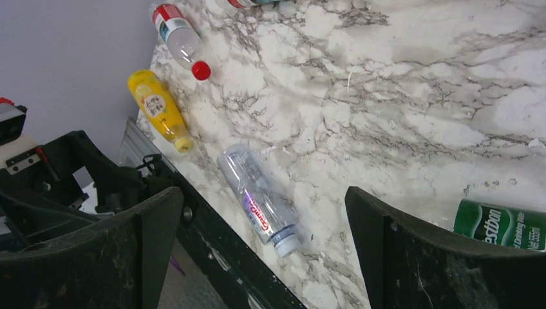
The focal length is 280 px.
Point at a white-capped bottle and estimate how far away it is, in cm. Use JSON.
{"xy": [270, 215], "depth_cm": 37.2}
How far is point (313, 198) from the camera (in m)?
0.385
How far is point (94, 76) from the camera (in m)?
0.664
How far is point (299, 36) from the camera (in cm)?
40.4
